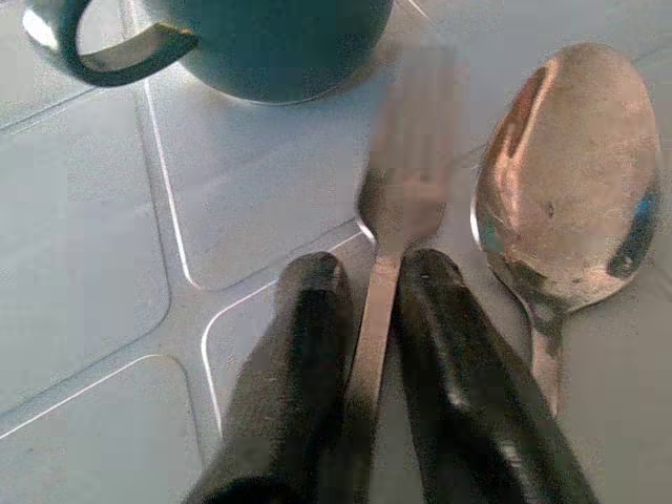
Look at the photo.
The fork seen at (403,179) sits 4.5 inches from the camera.
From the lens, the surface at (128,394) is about 3.8 inches away.
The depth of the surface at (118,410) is 3.8 inches.
